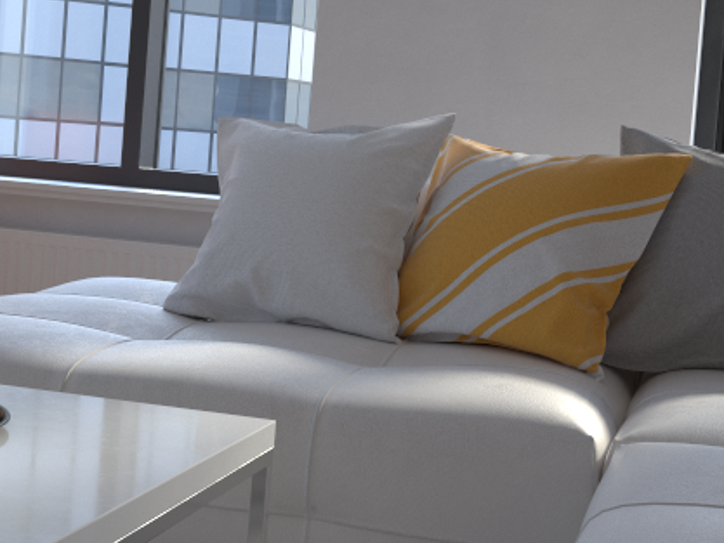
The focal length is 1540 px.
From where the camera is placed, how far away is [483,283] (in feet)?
9.21

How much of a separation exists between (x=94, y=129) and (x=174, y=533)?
266cm

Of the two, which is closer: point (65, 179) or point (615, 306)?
point (615, 306)

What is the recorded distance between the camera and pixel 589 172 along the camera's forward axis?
9.43ft

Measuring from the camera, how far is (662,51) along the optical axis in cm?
393

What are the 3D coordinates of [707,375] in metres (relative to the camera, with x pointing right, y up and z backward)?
(0.59, -0.18, -2.70)

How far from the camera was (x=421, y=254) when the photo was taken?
2.92 metres

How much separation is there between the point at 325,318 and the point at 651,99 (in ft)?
4.68

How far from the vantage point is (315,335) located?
2.83m

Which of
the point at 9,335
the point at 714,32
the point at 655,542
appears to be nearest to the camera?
the point at 655,542

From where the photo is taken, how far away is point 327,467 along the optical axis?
228 cm

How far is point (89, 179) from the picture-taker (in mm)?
4683

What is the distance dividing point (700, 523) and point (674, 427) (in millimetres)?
608

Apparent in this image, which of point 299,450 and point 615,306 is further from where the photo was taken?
point 615,306

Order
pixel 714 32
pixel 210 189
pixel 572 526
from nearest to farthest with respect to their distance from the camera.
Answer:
pixel 572 526, pixel 714 32, pixel 210 189

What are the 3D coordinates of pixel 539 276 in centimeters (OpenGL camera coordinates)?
(31, -1, -276)

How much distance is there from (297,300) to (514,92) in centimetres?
133

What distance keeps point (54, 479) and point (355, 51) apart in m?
2.75

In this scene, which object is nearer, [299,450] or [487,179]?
[299,450]

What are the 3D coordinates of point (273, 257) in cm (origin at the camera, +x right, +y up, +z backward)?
(-17, 3, -293)

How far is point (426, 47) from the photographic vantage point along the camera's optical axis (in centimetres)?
407

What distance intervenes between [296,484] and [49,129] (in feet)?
9.20

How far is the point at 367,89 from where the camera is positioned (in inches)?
162
